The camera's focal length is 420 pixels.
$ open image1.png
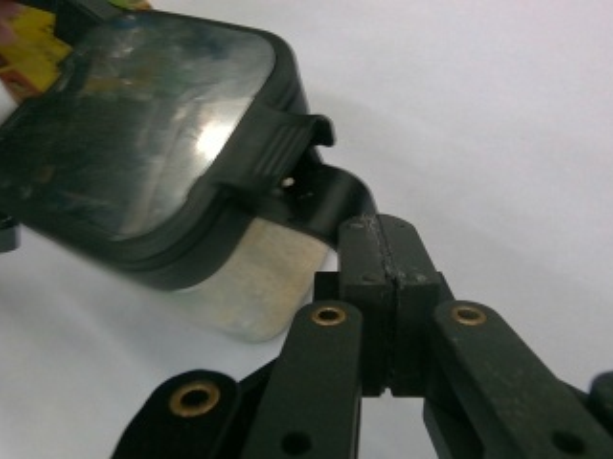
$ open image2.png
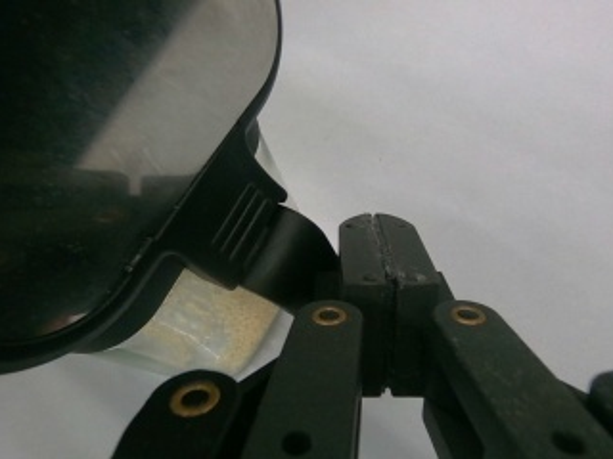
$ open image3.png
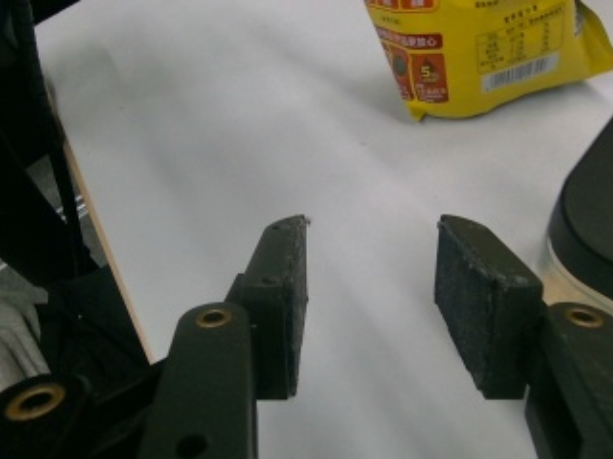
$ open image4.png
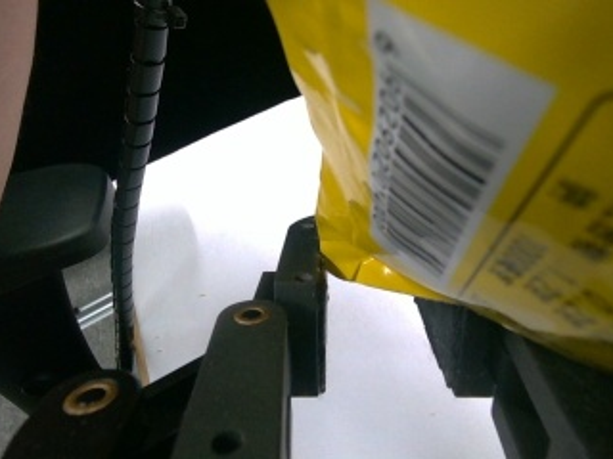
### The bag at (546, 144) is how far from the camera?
1.5 inches

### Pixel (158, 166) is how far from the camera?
15.4 inches

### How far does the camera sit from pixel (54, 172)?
11.1 inches

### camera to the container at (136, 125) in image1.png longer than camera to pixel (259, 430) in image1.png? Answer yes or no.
Yes

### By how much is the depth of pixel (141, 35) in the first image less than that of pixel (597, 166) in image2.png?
0.8 inches

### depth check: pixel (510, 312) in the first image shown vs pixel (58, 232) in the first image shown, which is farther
Pixel (510, 312) in the first image shown

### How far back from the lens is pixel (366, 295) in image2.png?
3.0 inches

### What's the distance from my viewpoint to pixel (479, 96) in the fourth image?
1.5 inches

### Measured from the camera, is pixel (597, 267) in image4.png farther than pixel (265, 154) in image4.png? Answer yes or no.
No

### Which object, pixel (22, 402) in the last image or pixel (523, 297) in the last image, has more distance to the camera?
Pixel (22, 402) in the last image

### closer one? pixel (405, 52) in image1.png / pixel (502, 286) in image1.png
Pixel (502, 286) in image1.png

